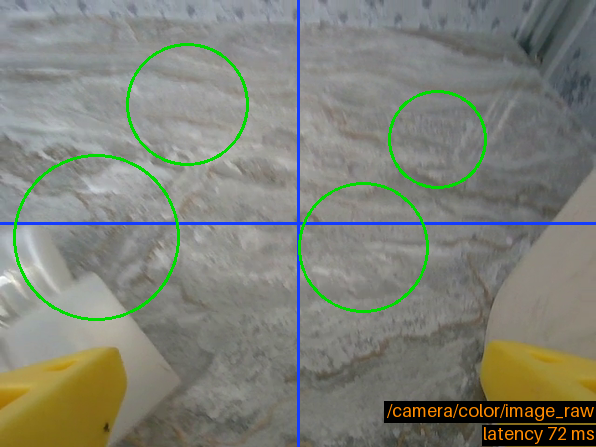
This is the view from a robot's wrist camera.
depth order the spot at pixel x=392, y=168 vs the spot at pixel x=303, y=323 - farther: the spot at pixel x=392, y=168
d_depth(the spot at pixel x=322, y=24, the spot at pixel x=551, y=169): 4.7 in
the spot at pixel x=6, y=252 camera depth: 5.7 in
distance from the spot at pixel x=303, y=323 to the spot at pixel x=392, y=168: 5.1 in
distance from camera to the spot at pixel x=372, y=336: 7.1 in
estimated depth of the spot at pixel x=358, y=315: 7.3 in
